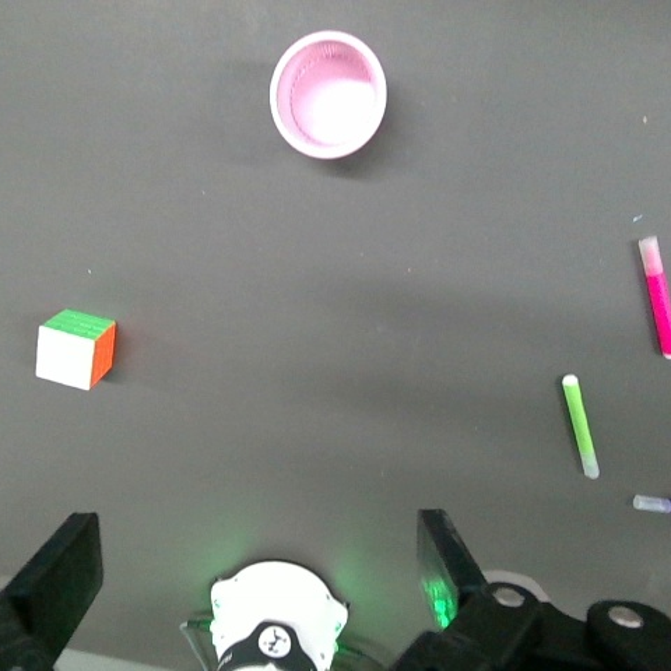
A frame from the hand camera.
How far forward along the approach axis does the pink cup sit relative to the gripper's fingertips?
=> About 35.1 cm.
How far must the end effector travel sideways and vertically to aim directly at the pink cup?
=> 4.1 cm to the right and 26.6 cm up, roughly.
